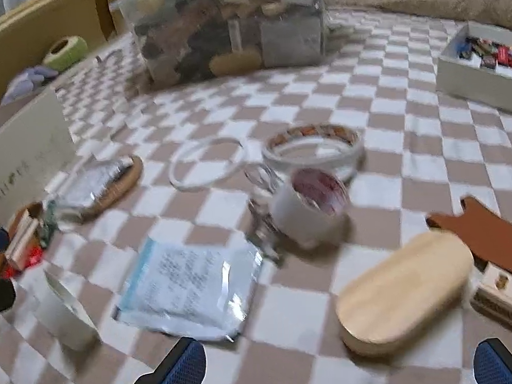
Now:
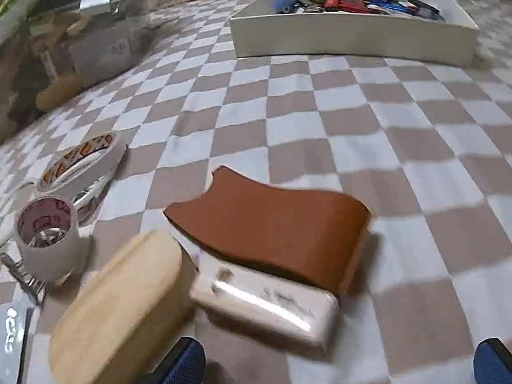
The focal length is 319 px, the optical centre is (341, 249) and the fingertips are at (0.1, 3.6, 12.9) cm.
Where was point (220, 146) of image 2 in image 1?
[454, 175]
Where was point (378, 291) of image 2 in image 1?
out of view
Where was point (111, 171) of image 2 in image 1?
[356, 163]
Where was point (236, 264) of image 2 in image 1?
[508, 272]
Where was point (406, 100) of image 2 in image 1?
out of view
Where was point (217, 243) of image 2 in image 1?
[482, 253]
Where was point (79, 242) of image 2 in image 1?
[337, 217]
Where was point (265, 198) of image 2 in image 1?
[508, 230]
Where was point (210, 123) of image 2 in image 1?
[438, 150]
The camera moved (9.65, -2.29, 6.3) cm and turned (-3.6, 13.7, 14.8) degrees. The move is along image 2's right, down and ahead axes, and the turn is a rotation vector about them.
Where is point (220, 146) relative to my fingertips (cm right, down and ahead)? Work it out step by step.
Match in image 1: (454, 175)
Lens distortion: too large to triangulate
Estimated depth ≈ 20.0 cm
Right of the camera ≈ -8.3 cm
Down from the camera ≈ -7.1 cm
Offset = (right, down, depth) - fingertips = (-8.3, -7.1, 20.0) - (0.1, 3.6, 12.9) = (-8.4, -10.7, 7.1) cm
Would the fingertips close on that exact spot? no
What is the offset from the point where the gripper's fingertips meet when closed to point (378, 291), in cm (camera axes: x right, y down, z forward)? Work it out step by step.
Match in image 1: out of view, so can't triangulate
Estimated depth ≈ 13.7 cm
Right of the camera = (x - centre x) * depth / focal length = (378 - 341) * 13.7 / 319 = 1.6 cm
Down from the camera = (y - centre y) * depth / focal length = (291 - 249) * 13.7 / 319 = 1.8 cm
Offset = (right, down, depth) - fingertips = (1.6, 1.8, 13.7) - (0.1, 3.6, 12.9) = (1.5, -1.8, 0.8) cm
Would the fingertips close on that exact spot? maybe
